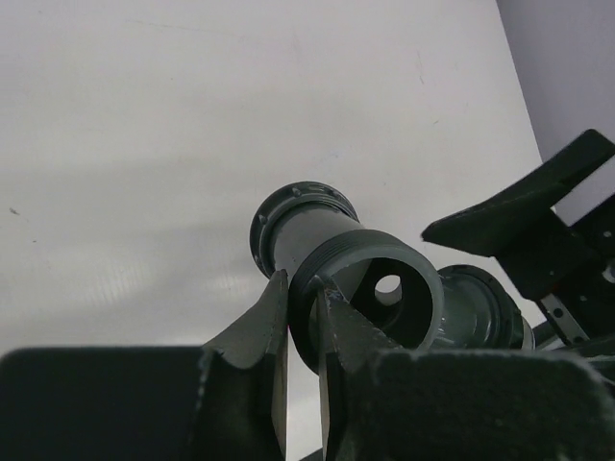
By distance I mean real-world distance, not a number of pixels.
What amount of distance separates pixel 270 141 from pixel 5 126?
0.23 meters

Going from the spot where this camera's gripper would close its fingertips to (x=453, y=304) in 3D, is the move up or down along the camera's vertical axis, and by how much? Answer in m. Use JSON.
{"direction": "down", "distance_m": 0.021}

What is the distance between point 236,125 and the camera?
392 mm

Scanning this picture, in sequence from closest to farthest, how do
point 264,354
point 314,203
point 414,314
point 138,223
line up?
1. point 264,354
2. point 414,314
3. point 314,203
4. point 138,223

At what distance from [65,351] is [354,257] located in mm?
101

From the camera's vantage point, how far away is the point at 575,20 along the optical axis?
2.202ft

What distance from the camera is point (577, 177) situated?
22.6cm

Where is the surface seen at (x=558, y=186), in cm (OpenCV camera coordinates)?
(15.1, -3.0, 22.7)

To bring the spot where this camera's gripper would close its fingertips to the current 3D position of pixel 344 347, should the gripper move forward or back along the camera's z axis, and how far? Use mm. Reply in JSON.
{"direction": "back", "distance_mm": 72}

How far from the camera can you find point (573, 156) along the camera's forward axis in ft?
0.75

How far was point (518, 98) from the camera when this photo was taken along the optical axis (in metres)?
0.71

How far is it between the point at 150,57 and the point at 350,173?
24.5 cm

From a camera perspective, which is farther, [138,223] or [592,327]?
[138,223]

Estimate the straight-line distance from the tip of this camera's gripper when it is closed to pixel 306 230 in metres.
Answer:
0.02

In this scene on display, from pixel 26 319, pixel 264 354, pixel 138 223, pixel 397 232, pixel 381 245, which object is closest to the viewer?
pixel 264 354

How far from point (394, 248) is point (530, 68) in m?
0.81

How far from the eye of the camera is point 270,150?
40.7 centimetres

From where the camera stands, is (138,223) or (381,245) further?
(138,223)

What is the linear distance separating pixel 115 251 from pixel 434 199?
405 mm

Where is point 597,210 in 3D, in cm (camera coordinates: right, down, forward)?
(18.5, -1.7, 24.0)

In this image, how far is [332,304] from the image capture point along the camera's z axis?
0.11 meters

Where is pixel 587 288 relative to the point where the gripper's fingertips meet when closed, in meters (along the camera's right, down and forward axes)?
(0.177, 0.016, 0.085)

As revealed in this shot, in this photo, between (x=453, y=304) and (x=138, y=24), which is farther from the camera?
(x=138, y=24)

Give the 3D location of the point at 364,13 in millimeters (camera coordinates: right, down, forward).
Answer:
(77, -314, 527)

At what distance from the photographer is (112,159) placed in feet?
1.06

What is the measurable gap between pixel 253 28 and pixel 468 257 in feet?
1.36

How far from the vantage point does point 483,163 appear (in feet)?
1.99
